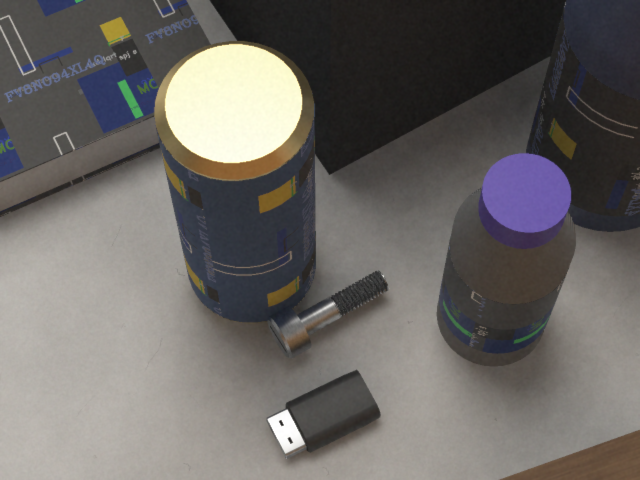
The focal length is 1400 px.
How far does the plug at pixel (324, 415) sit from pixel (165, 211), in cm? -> Approximately 11.6 cm
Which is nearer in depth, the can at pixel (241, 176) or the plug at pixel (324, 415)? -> The can
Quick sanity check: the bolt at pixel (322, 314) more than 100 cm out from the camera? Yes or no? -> No
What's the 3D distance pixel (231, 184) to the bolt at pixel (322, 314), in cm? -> Approximately 11.6 cm
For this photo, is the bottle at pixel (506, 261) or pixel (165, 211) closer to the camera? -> The bottle at pixel (506, 261)
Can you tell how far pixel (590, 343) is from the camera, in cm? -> Approximately 56.8 cm
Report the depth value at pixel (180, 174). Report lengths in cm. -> Approximately 46.5 cm
